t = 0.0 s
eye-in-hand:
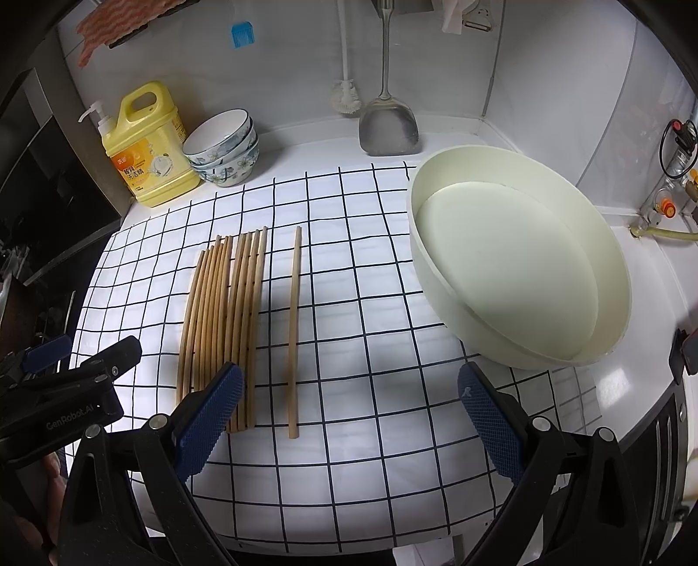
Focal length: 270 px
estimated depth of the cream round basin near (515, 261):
26 cm.
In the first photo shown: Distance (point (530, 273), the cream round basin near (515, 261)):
2 cm.
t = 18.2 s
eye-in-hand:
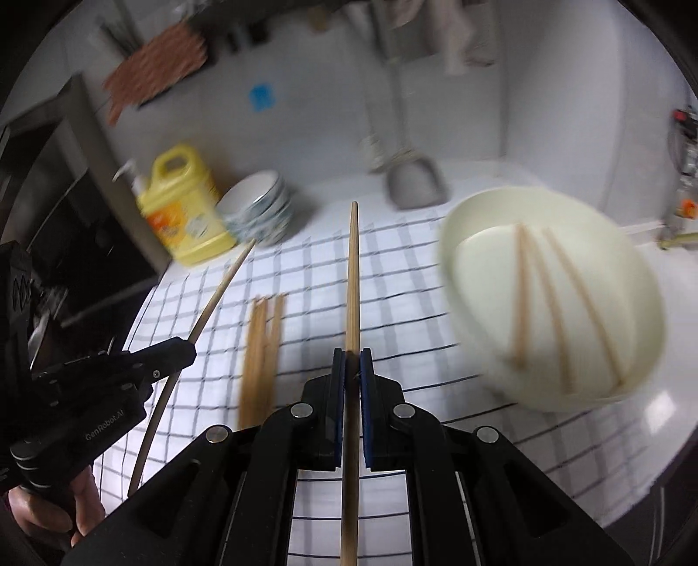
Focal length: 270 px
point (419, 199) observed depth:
41 cm.
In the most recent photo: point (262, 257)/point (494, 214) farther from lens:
Point (262, 257).
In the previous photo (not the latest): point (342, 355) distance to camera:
25 cm.
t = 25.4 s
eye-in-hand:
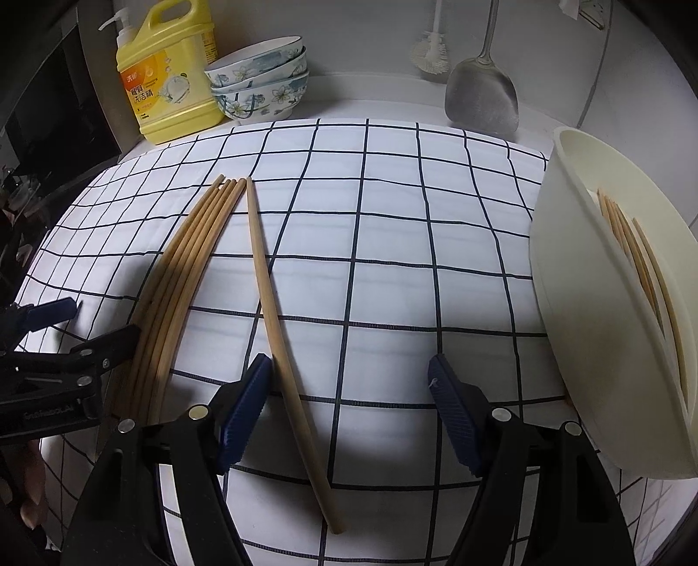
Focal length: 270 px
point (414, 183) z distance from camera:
19 cm.
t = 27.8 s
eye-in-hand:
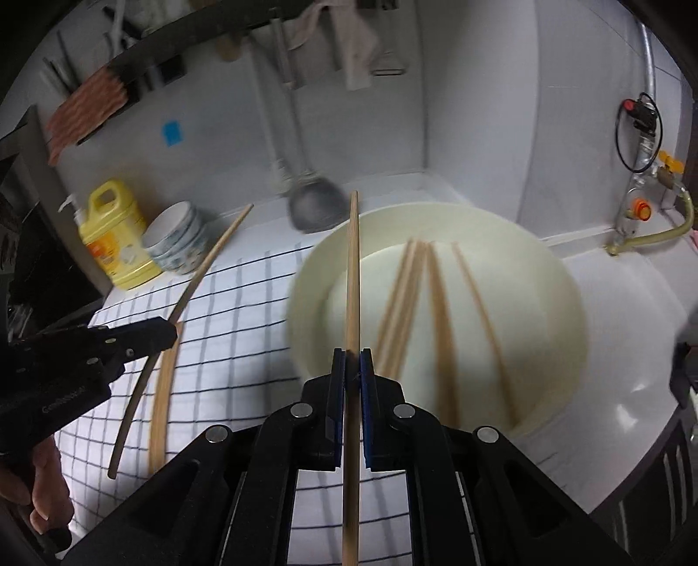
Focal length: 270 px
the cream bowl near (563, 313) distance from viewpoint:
22 cm.
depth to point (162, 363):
29 cm.
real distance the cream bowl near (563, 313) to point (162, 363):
49 cm.
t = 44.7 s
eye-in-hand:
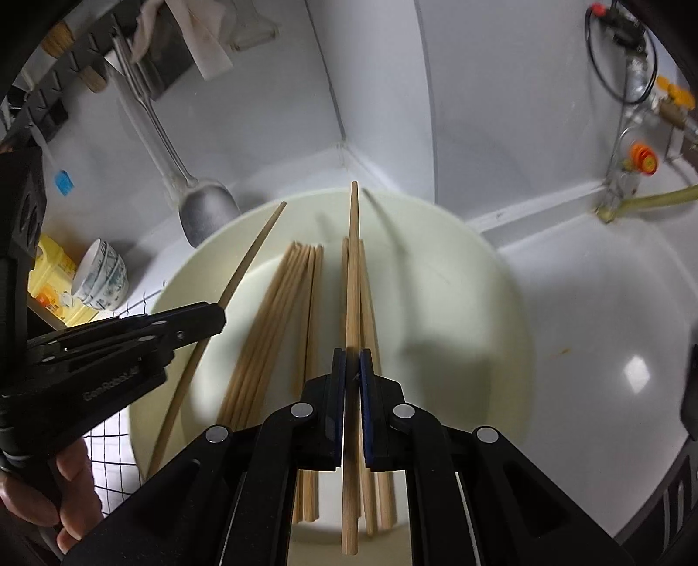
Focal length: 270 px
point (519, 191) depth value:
21 cm.
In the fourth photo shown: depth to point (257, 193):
45 cm.
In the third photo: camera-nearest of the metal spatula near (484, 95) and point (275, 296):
Point (275, 296).
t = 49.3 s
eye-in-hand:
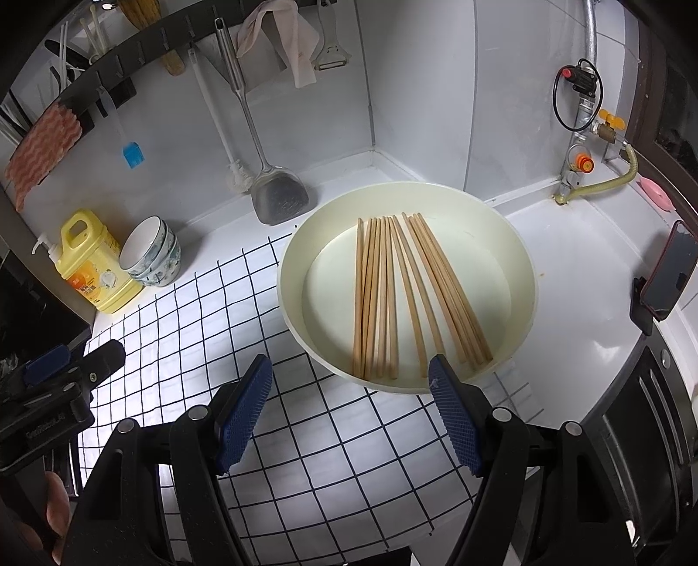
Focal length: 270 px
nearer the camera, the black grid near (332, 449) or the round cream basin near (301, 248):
The black grid.
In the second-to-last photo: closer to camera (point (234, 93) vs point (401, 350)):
Point (401, 350).
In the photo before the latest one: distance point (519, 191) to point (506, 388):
19 cm.
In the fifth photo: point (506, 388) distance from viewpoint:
14 cm.
